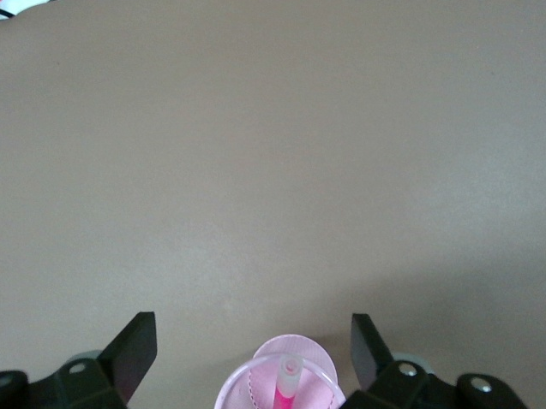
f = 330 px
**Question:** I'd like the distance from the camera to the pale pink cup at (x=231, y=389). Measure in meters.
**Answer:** 0.230 meters.

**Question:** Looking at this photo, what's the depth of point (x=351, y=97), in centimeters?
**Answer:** 35.3 centimeters.

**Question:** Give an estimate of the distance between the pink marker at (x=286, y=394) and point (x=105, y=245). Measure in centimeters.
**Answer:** 24.3 centimeters.

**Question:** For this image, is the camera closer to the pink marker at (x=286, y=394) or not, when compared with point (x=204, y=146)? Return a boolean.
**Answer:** True

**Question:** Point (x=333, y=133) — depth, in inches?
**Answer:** 13.7 inches.

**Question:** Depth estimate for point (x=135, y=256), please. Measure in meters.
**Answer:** 0.346 meters.

